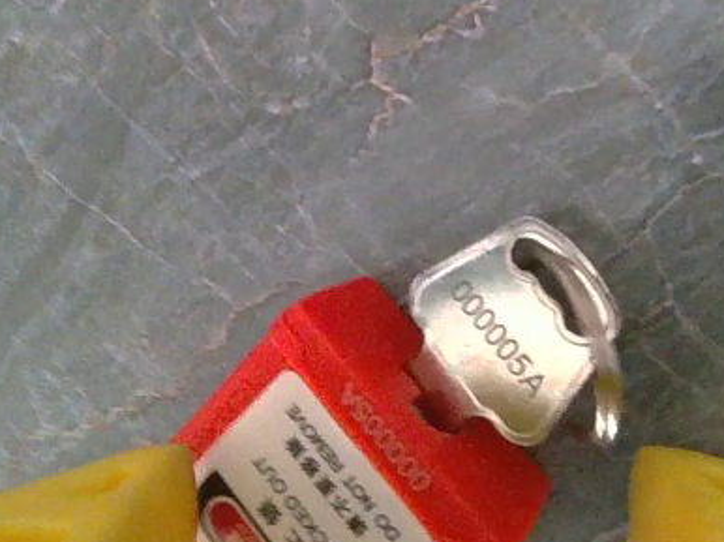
Horizontally in the frame, is the hand to the right or left of the key at (511, 332)? -> left
How do I get the key at (511, 332) to the location of the padlock at (422, 482)? Answer in camera directions: left/right, up/down, forward/back. -> left 1.0 centimeters, down 1.6 centimeters, back 0.5 centimeters
